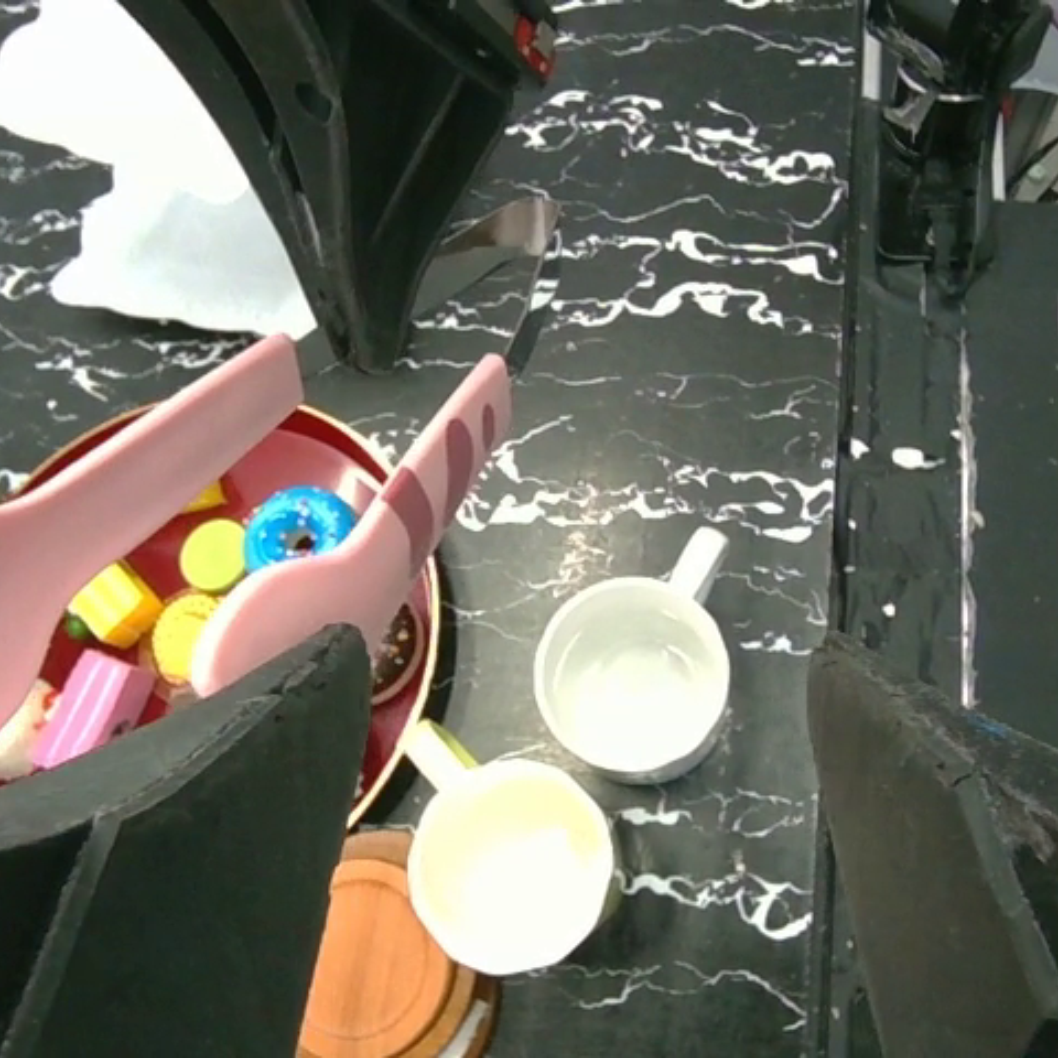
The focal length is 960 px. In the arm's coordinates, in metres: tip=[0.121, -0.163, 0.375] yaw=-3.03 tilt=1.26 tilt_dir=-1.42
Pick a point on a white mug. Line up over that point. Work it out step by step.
White mug: at (631, 671)
Where the gripper would land: (663, 836)
Error right in the image ≈ -0.011 m
Error up in the image ≈ 0.073 m
Image right, in the arm's axes = (cos(yaw), sin(yaw)) = (cos(-3.03), sin(-3.03)) = (-0.994, -0.111)
Image up, in the arm's axes = (-sin(yaw), cos(yaw)) = (0.111, -0.994)
Move = error right × image right + error up × image up = -0.011 × (-0.994, -0.111) + 0.073 × (0.111, -0.994) = (0.019, -0.071) m
Goal = tip + move = (0.121, -0.163) + (0.019, -0.071) = (0.140, -0.234) m
Length of the move = √(0.019² + (-0.071)²) = 0.073 m
Lined up already (within 0.02 m)? 0.073 ≥ 0.02, so no
